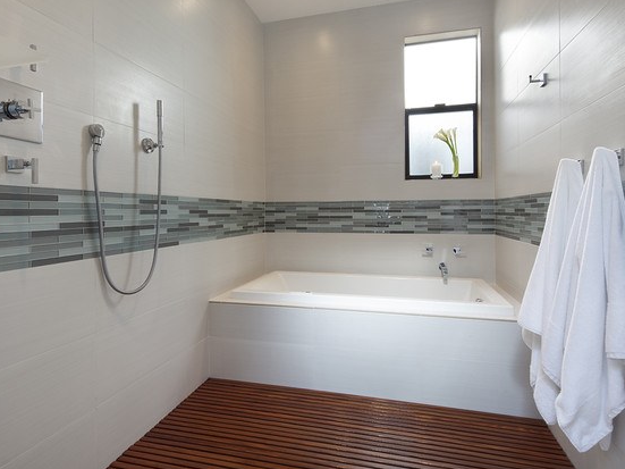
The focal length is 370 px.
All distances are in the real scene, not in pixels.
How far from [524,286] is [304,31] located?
2658mm

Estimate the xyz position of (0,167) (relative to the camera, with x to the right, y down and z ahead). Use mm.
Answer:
(-1007, -216, 1221)

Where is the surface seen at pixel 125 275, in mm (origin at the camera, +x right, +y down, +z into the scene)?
(-881, 192, 1776)

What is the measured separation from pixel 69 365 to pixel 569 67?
2.37 m

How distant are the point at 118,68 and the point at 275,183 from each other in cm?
178

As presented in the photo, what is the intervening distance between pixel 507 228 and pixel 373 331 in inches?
47.5

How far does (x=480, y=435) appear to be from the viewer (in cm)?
185

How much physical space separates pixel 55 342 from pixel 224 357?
3.98 ft

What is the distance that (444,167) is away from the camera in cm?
308

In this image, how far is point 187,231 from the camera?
2.26 meters

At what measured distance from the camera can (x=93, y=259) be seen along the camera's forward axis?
1.59m

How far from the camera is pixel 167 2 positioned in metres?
2.07

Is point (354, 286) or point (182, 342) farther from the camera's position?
point (354, 286)

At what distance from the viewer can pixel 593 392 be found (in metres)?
1.17

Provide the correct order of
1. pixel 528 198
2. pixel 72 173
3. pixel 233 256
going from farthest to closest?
pixel 233 256, pixel 528 198, pixel 72 173

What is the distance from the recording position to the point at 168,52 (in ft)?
6.83

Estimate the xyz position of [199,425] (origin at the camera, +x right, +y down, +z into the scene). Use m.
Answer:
(-0.60, 1.00, 1.98)

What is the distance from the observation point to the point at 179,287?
2.18 m

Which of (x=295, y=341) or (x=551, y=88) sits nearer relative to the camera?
(x=551, y=88)

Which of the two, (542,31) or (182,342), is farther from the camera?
(182,342)

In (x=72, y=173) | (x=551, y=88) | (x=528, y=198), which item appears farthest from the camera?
(x=528, y=198)

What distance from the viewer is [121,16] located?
68.6 inches

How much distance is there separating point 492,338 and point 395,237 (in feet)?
4.08
